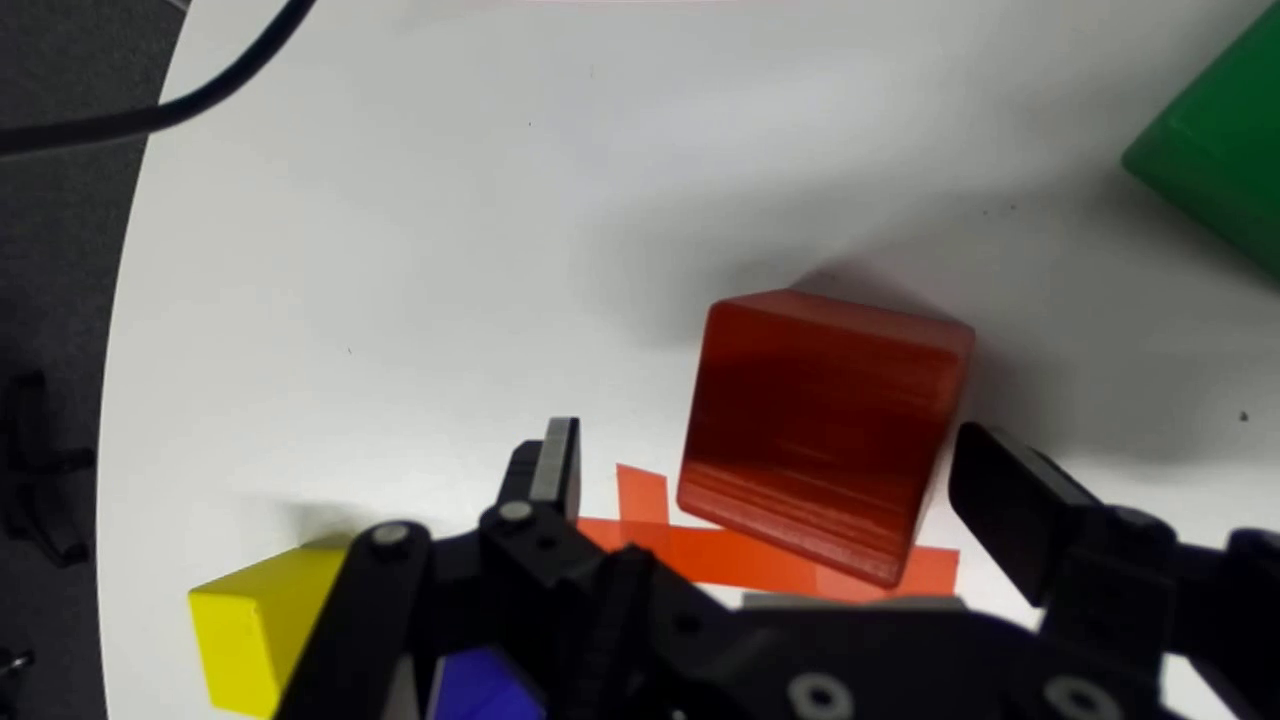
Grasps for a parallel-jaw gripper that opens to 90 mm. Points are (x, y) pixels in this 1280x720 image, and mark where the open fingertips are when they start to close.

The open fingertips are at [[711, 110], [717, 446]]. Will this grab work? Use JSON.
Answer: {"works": false, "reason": "finger_hits_object"}

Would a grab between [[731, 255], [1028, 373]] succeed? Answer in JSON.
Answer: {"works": true}

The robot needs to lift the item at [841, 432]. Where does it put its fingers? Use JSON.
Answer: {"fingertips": [[759, 544], [866, 255]]}

